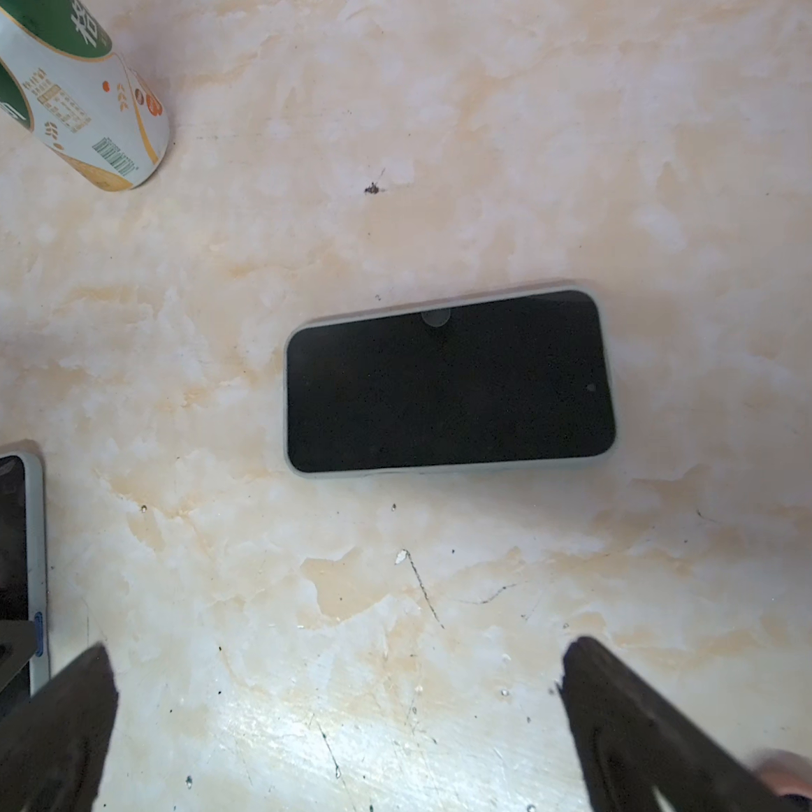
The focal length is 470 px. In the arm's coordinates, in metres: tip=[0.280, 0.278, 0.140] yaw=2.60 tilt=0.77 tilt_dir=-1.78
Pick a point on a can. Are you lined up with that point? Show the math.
Can: pixel (29, 50)
Going straight down, the gripper lands at: (427, 597)
Offset right in the image: about -0.159 m
Offset up in the image: about 0.223 m
Image right, in the arm's axes = (cos(yaw), sin(yaw)) = (cos(2.60), sin(2.60)) = (-0.857, 0.516)
Image up, in the arm's axes = (-sin(yaw), cos(yaw)) = (-0.516, -0.857)
Move = offset right * image right + offset up * image up = -0.159 * (-0.857, 0.516) + 0.223 * (-0.516, -0.857) = (0.021, -0.273) m
Goal = tip + move = (0.280, 0.278) + (0.021, -0.273) = (0.301, 0.005) m
Distance to move = sqrt(0.021^2 + (-0.273)^2) = 0.274 m
Lined up (within 0.02 m)? 0.274 >= 0.02, so no
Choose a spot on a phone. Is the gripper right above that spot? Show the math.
Phone: pixel (458, 382)
Going straight down, the gripper lands at: (427, 597)
Offset right in the image: about 0.019 m
Offset up in the image: about 0.089 m
Image right, in the arm's axes = (cos(yaw), sin(yaw)) = (cos(2.60), sin(2.60)) = (-0.857, 0.516)
Image up, in the arm's axes = (-sin(yaw), cos(yaw)) = (-0.516, -0.857)
Move = offset right * image right + offset up * image up = 0.019 * (-0.857, 0.516) + 0.089 * (-0.516, -0.857) = (-0.062, -0.066) m
Goal = tip + move = (0.280, 0.278) + (-0.062, -0.066) = (0.218, 0.212) m
Distance to move = sqrt((-0.062)^2 + (-0.066)^2) = 0.091 m
Lined up (within 0.02 m)? 0.091 >= 0.02, so no
